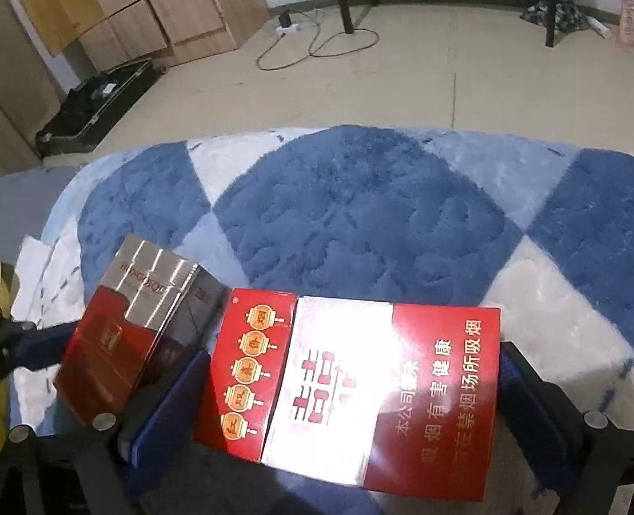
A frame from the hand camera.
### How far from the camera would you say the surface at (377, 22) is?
1347 millimeters

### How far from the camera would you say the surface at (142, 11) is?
1371 millimeters

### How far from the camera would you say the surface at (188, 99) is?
1368 millimeters

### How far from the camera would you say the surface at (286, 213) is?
192 millimeters

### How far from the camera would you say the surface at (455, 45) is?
1112 millimeters

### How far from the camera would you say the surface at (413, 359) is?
106 millimeters

